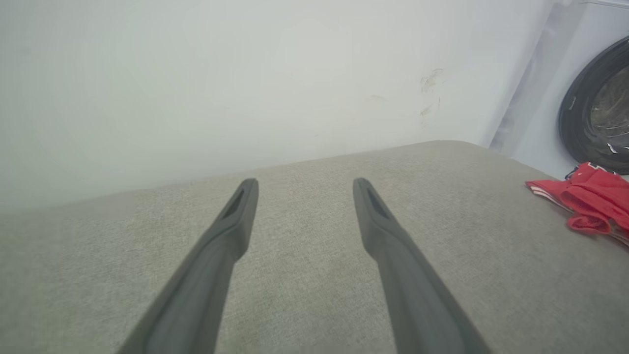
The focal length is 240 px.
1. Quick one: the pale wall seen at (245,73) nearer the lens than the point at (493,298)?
no
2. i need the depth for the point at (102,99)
373 mm
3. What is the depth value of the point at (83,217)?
259 mm
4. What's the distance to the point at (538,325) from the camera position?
183 mm
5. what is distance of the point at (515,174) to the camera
426 mm
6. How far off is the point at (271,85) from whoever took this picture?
488 mm
